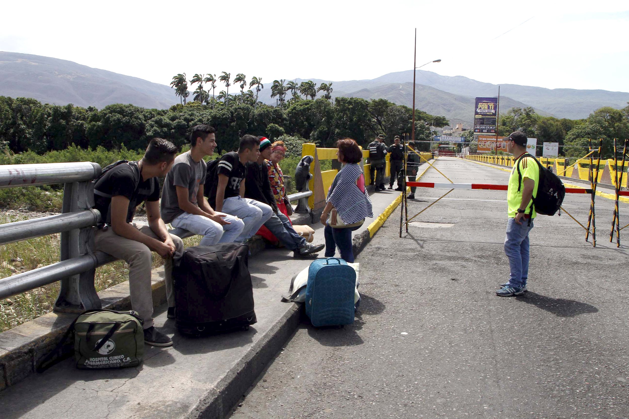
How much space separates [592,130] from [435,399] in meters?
76.2

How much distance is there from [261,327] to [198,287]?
616mm

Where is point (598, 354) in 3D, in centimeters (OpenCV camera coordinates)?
(213, 109, 395)

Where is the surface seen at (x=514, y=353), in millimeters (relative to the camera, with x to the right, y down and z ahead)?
(1505, 1084, 3963)

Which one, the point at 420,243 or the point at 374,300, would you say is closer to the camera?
the point at 374,300

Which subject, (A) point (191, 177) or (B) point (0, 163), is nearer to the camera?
(A) point (191, 177)

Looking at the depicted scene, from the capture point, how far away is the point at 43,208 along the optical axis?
1673cm

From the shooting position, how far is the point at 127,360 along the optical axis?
10.3ft

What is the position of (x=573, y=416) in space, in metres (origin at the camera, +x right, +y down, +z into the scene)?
(1.49, 1.19, 3.03)

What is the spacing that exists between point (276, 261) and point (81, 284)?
3.08 meters

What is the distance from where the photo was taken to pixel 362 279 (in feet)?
20.0

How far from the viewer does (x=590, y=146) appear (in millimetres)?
8844

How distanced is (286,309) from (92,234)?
167 cm

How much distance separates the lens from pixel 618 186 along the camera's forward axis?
8469 mm

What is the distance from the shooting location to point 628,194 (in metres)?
8.64

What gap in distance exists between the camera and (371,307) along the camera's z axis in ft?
16.6

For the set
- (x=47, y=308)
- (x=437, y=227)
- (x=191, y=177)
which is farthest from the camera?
(x=437, y=227)

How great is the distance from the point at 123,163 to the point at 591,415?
11.2ft

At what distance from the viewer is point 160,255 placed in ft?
12.7

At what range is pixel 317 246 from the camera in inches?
261

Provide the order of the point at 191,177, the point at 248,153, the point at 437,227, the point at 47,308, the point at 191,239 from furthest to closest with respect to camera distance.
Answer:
the point at 437,227, the point at 191,239, the point at 248,153, the point at 191,177, the point at 47,308

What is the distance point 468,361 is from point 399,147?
529 inches

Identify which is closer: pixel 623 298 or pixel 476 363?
pixel 476 363
